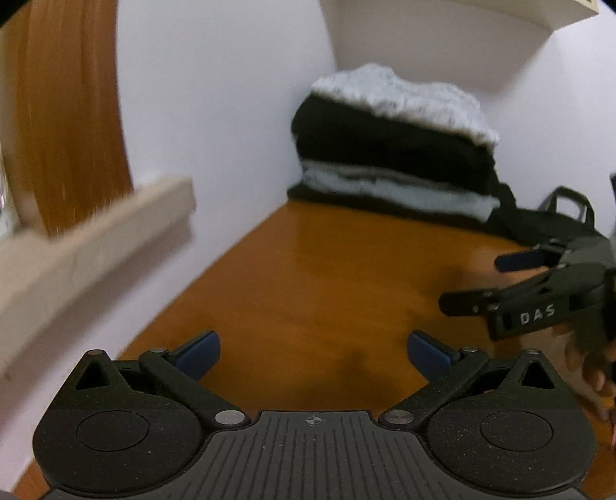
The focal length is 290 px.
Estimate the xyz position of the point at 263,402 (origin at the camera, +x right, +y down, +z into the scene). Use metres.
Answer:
(-0.036, 0.093, 0.179)

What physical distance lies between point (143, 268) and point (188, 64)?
7.41 inches

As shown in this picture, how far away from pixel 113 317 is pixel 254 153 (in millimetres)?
255

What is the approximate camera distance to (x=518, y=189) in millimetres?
594

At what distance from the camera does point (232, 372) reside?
0.197 m

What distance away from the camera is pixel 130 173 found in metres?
0.173

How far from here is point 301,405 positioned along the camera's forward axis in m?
0.178

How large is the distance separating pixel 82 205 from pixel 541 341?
1.265 ft

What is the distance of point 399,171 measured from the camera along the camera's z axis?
42.1cm

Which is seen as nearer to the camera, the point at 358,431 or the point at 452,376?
the point at 358,431

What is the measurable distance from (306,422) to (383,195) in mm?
402

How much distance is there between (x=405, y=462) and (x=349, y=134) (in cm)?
42.4

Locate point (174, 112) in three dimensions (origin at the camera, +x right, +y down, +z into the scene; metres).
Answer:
(-0.124, -0.133, 0.205)

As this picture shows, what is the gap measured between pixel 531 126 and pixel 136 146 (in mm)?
774

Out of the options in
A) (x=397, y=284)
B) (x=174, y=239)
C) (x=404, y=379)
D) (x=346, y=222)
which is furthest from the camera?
(x=346, y=222)

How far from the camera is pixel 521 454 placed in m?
0.042

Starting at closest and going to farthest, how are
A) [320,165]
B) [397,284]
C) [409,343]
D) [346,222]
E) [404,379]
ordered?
[409,343] → [404,379] → [397,284] → [346,222] → [320,165]

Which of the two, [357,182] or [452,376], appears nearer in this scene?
[452,376]

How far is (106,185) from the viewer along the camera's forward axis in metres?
0.150

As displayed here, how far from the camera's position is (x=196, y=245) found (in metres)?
0.275

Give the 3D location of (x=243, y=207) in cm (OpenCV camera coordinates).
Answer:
(-8.9, -7.0, 34.4)

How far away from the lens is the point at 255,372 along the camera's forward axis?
0.653 ft

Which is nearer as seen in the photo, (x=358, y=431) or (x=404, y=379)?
(x=358, y=431)
